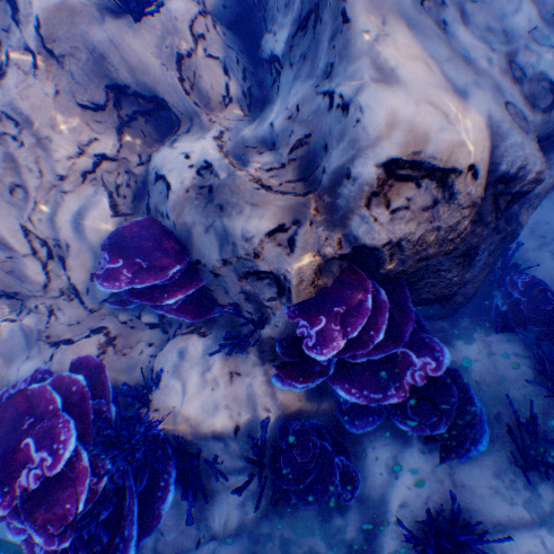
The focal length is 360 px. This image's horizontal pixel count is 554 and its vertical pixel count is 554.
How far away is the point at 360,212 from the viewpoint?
9.08 feet

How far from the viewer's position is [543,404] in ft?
10.6

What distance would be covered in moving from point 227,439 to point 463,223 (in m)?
2.82

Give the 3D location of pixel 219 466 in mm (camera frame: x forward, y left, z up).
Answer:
(3314, 517, -1745)

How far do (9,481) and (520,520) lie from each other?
3.89m

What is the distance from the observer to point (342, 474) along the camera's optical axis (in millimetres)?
3128

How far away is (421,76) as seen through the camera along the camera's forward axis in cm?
278

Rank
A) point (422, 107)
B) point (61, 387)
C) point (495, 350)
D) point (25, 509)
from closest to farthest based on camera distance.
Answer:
point (422, 107) → point (25, 509) → point (61, 387) → point (495, 350)

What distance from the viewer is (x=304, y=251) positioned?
2.91 meters

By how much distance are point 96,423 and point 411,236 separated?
3.18 m

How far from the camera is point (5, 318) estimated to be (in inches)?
165

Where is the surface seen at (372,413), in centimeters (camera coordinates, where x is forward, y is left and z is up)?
(339, -94, -133)

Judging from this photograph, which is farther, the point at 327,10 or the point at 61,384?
the point at 61,384

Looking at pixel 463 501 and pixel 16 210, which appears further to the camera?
pixel 16 210

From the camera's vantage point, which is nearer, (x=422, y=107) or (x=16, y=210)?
(x=422, y=107)

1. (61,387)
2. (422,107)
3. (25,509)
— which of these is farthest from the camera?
(61,387)

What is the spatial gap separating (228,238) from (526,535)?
3.36 m

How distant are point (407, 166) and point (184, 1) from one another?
302 centimetres

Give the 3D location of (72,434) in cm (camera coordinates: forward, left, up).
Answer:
(282, 153, -120)

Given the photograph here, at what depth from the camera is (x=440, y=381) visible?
10.2 feet

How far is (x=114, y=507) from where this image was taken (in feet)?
9.48

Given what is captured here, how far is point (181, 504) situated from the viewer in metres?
3.60

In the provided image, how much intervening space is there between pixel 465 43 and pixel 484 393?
346 cm
